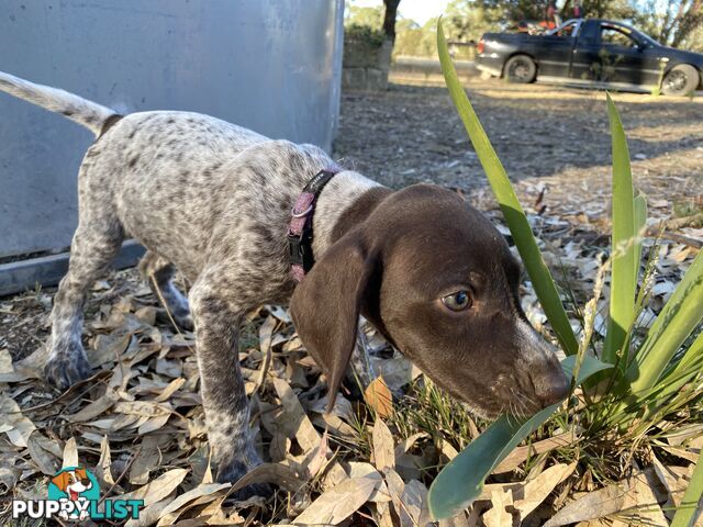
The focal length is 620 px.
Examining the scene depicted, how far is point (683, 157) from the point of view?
733 cm

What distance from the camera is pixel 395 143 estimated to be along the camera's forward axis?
8727mm

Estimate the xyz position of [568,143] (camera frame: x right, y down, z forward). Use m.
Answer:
(3.07, -1.70, 8.72)

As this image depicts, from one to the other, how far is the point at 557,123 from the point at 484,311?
30.6 ft

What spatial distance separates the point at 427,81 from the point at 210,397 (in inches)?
683

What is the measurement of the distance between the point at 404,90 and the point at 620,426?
14270 mm

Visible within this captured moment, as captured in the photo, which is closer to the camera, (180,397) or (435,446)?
(435,446)

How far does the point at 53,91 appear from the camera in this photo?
3.49 meters

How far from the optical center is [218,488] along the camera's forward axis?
7.47 ft

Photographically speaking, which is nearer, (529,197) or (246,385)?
(246,385)

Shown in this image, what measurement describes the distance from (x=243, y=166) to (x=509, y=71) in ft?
54.9

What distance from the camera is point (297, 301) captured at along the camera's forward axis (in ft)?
6.82

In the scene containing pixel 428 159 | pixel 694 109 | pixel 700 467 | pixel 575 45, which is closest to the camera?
pixel 700 467

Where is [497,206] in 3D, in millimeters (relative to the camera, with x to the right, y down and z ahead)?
(1198, -466, 5074)

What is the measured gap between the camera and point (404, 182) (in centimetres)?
618

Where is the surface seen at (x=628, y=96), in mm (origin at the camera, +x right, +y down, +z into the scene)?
(6632, -4005, 14742)

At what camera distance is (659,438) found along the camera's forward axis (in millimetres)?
2180

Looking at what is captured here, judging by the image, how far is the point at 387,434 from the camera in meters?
2.33

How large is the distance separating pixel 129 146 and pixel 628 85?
53.0ft

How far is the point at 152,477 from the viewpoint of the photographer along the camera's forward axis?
2559 millimetres

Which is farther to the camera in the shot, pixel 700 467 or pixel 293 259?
pixel 293 259

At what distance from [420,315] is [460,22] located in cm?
2915

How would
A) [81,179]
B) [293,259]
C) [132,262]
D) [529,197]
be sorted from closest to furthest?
[293,259] → [81,179] → [132,262] → [529,197]
